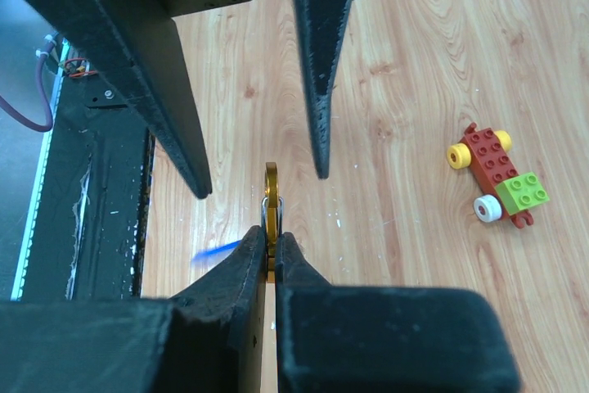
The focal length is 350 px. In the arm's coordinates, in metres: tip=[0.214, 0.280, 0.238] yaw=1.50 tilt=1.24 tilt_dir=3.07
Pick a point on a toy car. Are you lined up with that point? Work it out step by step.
Toy car: at (514, 192)
Spot straight below the gripper: (272, 237)
Offset right in the image ≈ 0.224 m
Offset up in the image ≈ 0.083 m
Image right, in the arm's axes = (cos(yaw), sin(yaw)) = (cos(1.50), sin(1.50)) = (0.071, 0.997)
Image up, in the arm's axes = (-sin(yaw), cos(yaw)) = (-0.997, 0.071)
Move = offset right · image right + offset up · image up = 0.224 · (0.071, 0.997) + 0.083 · (-0.997, 0.071) = (-0.067, 0.229) m
Target = tip + move = (0.214, 0.280) + (-0.067, 0.229) = (0.147, 0.509) m
Distance to move = √((-0.067)² + 0.229²) = 0.239 m
Lined up (within 0.02 m)? 0.239 ≥ 0.02, so no
